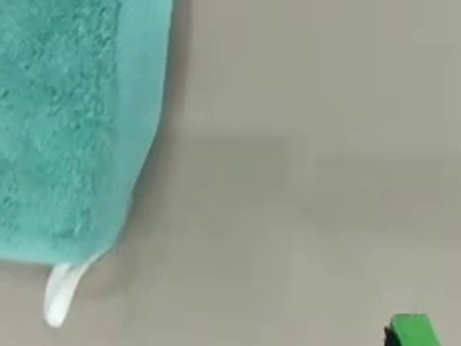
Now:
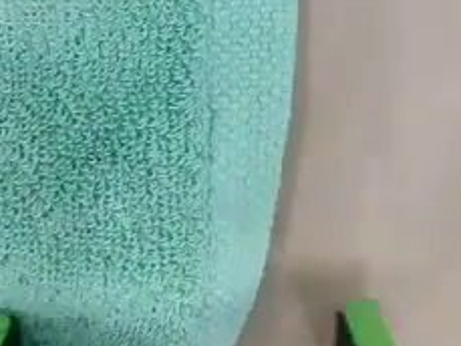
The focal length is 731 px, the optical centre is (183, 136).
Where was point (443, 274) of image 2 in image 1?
[292, 124]
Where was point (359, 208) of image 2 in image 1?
[223, 71]
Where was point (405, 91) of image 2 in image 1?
out of view
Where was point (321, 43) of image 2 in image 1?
out of view
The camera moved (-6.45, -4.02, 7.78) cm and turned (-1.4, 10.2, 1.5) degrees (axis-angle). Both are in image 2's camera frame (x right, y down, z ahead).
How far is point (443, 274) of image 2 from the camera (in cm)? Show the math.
Match in image 1: (292, 124)
Lens distortion: too large to triangulate
Estimated depth ≈ 15.3 cm
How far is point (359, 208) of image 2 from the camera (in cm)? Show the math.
Match in image 1: (223, 71)
Lens distortion: small
With the camera's turn undone = (223, 71) rotated by (1.4, -10.2, -1.5) degrees = (90, 53)
Parallax in x = 90 − 359 = -269 px
Pixels from centre = 90 − 183 = -93 px
Depth = (focal length × move right − pixels from centre × move ahead) / parallax = (731 × (-6.45) − (-93) × 7.78) / (-269) = (-4714.95 − (-723.54)) / (-269) = -3991.41 / (-269) = 14.8 cm
